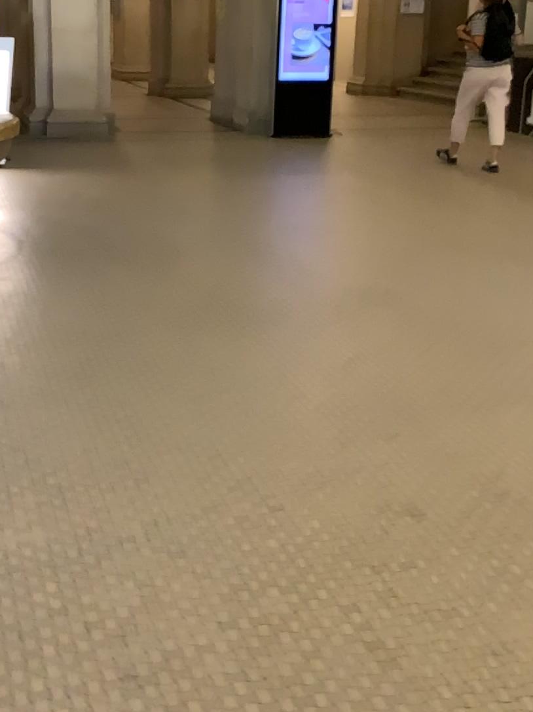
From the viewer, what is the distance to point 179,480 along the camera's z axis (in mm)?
3339

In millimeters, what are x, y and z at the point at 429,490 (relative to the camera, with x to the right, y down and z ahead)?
(503, 414, 3336)

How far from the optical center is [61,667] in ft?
7.85

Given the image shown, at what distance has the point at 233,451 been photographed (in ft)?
11.7

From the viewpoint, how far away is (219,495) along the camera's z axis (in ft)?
10.7

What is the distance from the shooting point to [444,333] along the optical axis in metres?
4.88

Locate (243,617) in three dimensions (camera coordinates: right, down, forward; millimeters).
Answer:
(-59, 638, 2619)

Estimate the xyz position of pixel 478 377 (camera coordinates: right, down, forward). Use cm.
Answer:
(86, 8, 434)

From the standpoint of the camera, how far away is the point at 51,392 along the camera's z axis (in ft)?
13.2

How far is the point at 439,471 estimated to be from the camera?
348 centimetres

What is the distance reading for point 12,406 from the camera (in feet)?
12.7

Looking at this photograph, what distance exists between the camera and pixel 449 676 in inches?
96.0
